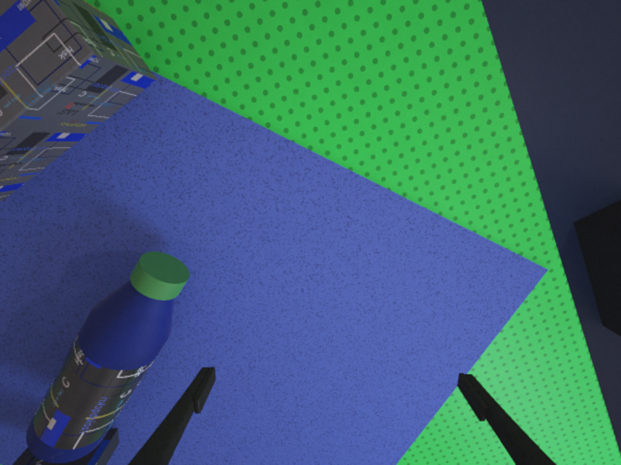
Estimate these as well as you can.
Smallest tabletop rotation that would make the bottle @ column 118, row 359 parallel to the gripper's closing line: 56 degrees
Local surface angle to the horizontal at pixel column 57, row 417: 14 degrees
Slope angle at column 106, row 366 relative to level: 9 degrees
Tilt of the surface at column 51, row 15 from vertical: 90 degrees
